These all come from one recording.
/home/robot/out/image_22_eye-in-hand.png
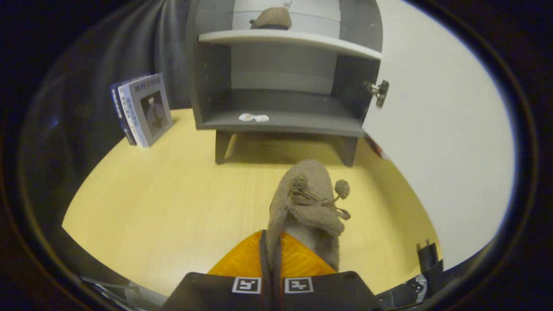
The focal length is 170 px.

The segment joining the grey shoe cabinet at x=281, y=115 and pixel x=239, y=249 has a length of 29.5 centimetres.
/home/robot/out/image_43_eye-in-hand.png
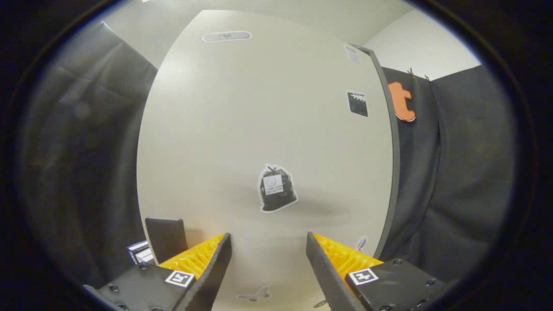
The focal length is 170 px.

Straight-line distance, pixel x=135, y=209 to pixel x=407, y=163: 131.7 centimetres.
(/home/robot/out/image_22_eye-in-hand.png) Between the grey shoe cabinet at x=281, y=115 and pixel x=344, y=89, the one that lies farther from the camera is pixel x=344, y=89.
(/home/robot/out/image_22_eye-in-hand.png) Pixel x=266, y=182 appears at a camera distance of 34.4 centimetres.
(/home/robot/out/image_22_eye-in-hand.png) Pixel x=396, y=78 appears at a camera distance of 19.9 centimetres.
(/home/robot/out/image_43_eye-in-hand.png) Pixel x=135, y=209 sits 54.5 centimetres from the camera.
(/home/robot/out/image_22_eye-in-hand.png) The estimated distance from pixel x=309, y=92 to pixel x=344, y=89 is 13.4 centimetres.
